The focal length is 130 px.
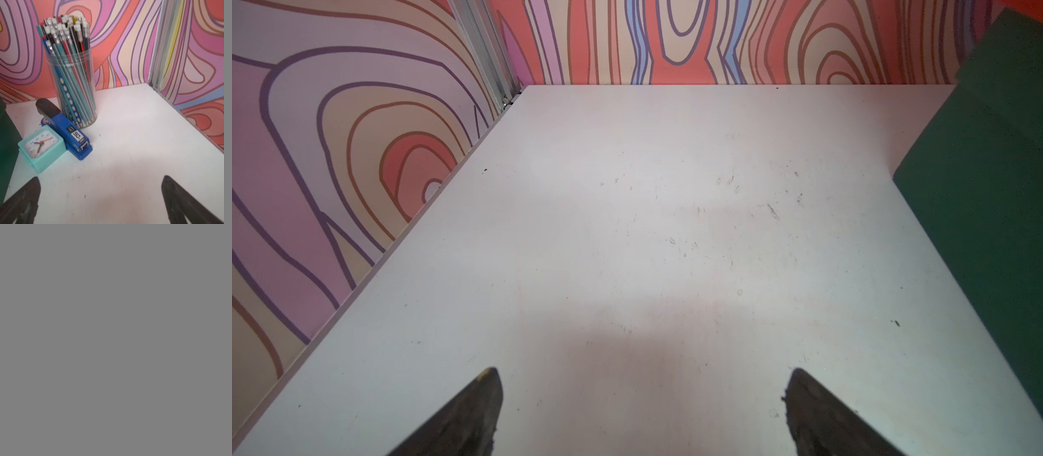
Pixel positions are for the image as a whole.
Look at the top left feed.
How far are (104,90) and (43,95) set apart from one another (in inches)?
7.99

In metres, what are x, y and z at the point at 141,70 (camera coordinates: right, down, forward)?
(0.099, -0.137, 0.452)

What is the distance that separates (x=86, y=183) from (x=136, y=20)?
1.334 feet

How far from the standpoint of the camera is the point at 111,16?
1.138 ft

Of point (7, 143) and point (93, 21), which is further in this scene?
point (93, 21)

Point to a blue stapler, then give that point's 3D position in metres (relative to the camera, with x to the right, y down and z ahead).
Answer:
(68, 129), at (-0.078, 0.030, 0.220)

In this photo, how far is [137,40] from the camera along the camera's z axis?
1.304ft

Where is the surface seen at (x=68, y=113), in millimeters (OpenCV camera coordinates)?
(-93, 3, 257)

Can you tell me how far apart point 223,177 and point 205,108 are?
15.0cm

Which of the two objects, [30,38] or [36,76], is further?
[36,76]

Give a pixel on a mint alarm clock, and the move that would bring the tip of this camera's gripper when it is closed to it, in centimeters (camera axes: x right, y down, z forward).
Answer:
(41, 147), offset (-11.4, 0.6, 11.0)

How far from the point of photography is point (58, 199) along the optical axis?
0.565ft

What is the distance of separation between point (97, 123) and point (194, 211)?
238mm

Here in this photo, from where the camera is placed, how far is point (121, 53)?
1.334ft

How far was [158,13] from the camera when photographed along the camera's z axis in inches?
14.61

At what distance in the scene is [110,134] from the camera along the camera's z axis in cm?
26.7

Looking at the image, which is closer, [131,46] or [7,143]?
[7,143]

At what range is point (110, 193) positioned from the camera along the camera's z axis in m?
0.181

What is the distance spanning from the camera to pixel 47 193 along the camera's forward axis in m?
0.177
